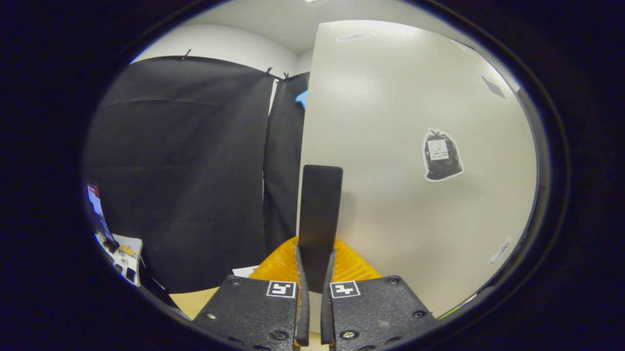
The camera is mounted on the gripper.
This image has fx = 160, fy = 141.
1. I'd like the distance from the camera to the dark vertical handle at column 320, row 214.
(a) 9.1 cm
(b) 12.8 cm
(b) 12.8 cm
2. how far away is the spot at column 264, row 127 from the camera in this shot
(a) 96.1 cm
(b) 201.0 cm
(a) 96.1 cm
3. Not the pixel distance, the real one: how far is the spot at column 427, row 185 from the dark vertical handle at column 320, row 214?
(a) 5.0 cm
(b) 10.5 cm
(b) 10.5 cm
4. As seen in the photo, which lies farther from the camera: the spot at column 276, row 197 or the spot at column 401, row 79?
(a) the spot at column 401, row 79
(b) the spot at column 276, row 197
(b) the spot at column 276, row 197
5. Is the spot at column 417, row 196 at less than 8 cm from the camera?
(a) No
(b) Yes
(a) No
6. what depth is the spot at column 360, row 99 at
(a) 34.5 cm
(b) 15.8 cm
(b) 15.8 cm
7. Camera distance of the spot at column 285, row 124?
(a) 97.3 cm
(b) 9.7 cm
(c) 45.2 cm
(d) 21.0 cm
(a) 97.3 cm
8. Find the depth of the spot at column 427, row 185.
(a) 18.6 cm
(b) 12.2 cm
(b) 12.2 cm
